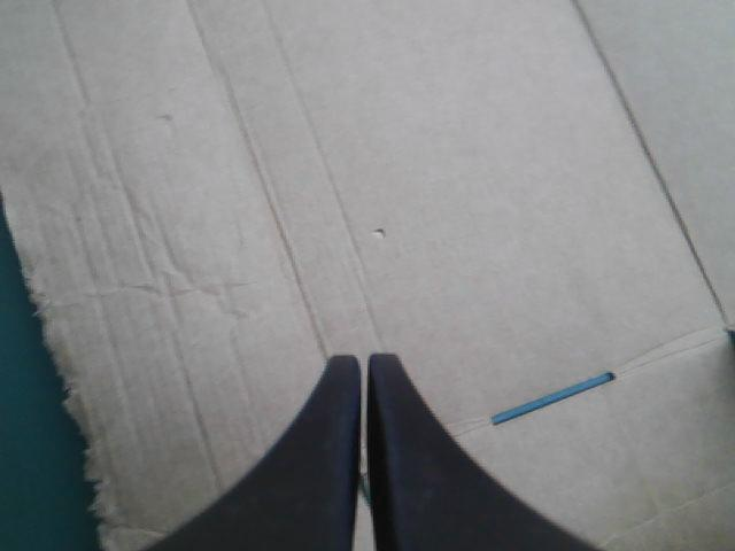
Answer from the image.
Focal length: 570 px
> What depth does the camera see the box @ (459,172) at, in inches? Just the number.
10.6
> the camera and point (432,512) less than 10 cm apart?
yes
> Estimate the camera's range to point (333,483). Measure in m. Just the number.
0.072
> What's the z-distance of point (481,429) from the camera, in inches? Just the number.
9.7
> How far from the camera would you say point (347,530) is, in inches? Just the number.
2.5
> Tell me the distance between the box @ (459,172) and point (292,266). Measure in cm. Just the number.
9.1
